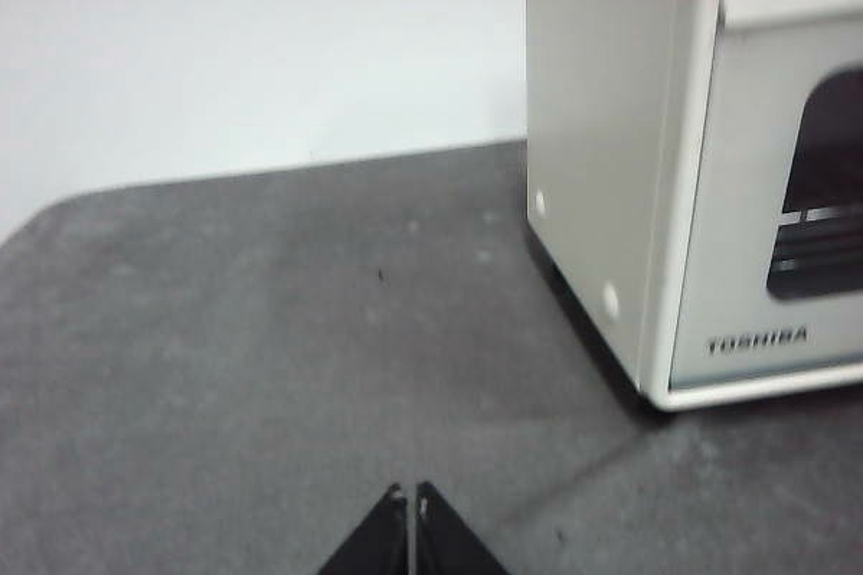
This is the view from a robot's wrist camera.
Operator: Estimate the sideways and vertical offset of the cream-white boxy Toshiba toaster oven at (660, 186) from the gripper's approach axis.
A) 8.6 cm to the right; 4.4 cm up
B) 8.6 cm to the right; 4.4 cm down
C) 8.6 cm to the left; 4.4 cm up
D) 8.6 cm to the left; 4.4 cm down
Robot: A)
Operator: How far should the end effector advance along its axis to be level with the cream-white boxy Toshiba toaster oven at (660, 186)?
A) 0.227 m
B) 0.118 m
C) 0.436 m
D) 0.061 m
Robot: B)
